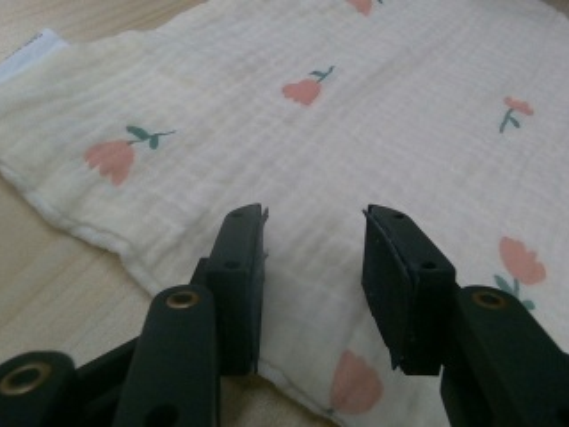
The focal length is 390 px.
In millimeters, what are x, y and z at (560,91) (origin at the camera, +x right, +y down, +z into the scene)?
(134, -59, 188)

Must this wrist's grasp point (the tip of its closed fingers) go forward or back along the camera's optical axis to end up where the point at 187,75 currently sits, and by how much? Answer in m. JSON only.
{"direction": "forward", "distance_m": 0.024}

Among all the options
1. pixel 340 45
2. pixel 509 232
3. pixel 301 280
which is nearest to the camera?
pixel 301 280

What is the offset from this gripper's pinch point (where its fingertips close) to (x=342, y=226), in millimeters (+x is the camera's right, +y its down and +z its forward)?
(8, -4, -8)

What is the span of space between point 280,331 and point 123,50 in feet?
0.370

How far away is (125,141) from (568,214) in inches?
5.85

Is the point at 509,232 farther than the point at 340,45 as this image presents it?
No

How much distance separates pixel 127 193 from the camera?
10.0 cm

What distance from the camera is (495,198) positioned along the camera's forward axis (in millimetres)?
132

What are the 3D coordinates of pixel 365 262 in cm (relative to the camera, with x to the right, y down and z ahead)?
(2.0, 1.2, 9.4)

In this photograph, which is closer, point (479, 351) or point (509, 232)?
point (479, 351)

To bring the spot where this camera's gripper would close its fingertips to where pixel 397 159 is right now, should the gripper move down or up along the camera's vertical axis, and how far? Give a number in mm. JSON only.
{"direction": "up", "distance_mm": 26}

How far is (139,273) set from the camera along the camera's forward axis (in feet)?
0.338

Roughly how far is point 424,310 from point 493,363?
0.017 m

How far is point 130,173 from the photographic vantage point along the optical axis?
10.2 cm

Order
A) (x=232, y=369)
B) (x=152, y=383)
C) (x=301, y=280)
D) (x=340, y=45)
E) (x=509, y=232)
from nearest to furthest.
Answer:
1. (x=152, y=383)
2. (x=232, y=369)
3. (x=301, y=280)
4. (x=509, y=232)
5. (x=340, y=45)

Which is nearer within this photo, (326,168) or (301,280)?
(301,280)

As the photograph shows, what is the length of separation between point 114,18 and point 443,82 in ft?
0.476

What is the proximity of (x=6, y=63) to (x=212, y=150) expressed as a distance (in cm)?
8.7

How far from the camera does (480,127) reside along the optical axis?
0.161 meters

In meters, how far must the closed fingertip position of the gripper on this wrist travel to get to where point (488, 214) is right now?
0.060

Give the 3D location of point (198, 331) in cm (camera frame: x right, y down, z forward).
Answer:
(-1.4, 1.9, 6.0)

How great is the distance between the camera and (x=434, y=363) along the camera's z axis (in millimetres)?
73

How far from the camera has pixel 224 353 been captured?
2.85 inches

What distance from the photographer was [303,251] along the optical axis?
98 millimetres

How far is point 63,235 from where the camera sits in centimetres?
10.7

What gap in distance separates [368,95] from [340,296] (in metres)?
0.097
